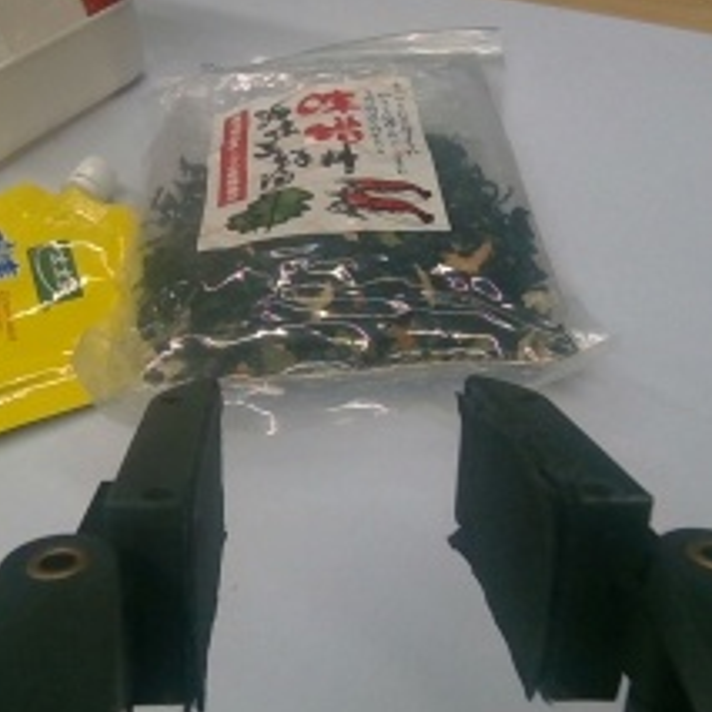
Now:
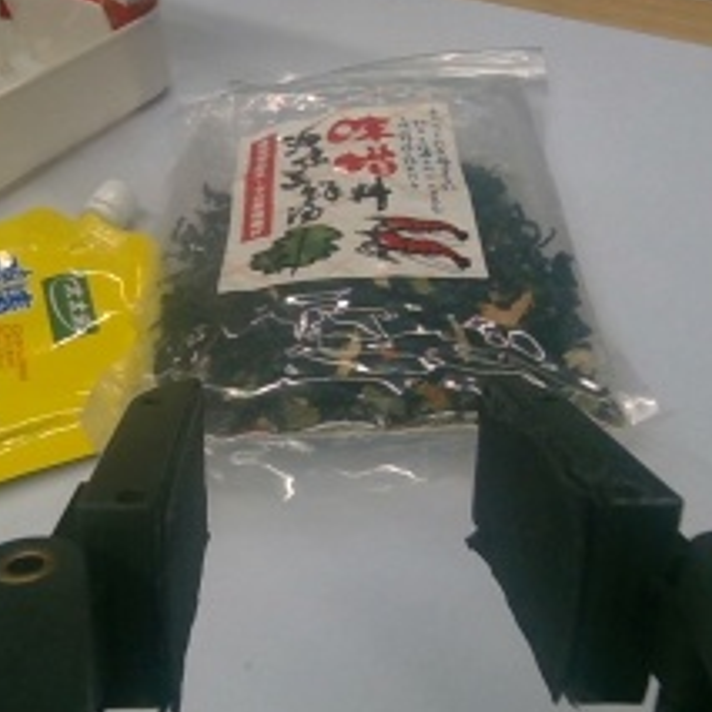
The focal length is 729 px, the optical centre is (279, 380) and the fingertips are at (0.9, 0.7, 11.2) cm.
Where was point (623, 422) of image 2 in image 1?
[576, 353]
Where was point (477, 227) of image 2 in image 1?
[440, 187]
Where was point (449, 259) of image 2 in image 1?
[414, 214]
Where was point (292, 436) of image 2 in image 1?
[270, 378]
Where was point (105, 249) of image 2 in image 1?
[87, 221]
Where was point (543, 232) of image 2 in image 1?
[501, 190]
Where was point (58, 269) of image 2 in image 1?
[42, 239]
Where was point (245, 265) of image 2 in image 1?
[222, 226]
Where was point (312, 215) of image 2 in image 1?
[284, 180]
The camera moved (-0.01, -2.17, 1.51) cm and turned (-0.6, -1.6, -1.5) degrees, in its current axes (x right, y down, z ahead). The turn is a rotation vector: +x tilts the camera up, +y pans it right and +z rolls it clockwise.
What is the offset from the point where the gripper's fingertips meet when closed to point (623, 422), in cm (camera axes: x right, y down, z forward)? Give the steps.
In image 1: (576, 353)
Lens distortion: small
Corrected for the turn = (576, 353) rotated by (0.6, 1.6, 1.5) degrees = (601, 353)
Disparity in y = 353 - 422 = -69 px
Pixels from centre = 353 - 380 = -27 px
Depth = (focal length * move down - pixels from centre * move ahead) / disparity = (729 * (-2.17) - (-27) * 1.51) / (-69) = (-1581.93 - (-40.77)) / (-69) = -1541.16 / (-69) = 22.3 cm
Right of the camera = (x - centre x) * depth / focal length = (623 - 279) * 22.3 / 729 = 10.5 cm
Down from the camera = (y - centre y) * depth / focal length = (422 - 380) * 22.3 / 729 = 1.3 cm
Offset = (right, down, depth) - fingertips = (10.5, 1.3, 22.3) - (0.9, 0.7, 11.2) = (9.6, 0.6, 11.1) cm
Between the fingers? no
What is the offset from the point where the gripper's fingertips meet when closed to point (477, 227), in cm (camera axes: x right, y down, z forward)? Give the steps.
In image 1: (440, 187)
Lens distortion: small
Corrected for the turn = (440, 187) rotated by (0.6, 1.6, 1.5) degrees = (467, 182)
Disparity in y = 182 - 227 = -45 px
Pixels from centre = 182 - 380 = -198 px
Depth = (focal length * move down - pixels from centre * move ahead) / disparity = (729 * (-2.17) - (-198) * 1.51) / (-45) = (-1581.93 - (-298.98)) / (-45) = -1282.95 / (-45) = 28.5 cm
Right of the camera = (x - centre x) * depth / focal length = (477 - 279) * 28.5 / 729 = 7.7 cm
Down from the camera = (y - centre y) * depth / focal length = (227 - 380) * 28.5 / 729 = -6.0 cm
Offset = (right, down, depth) - fingertips = (7.7, -6.0, 28.5) - (0.9, 0.7, 11.2) = (6.8, -6.7, 17.3) cm
Between the fingers? no
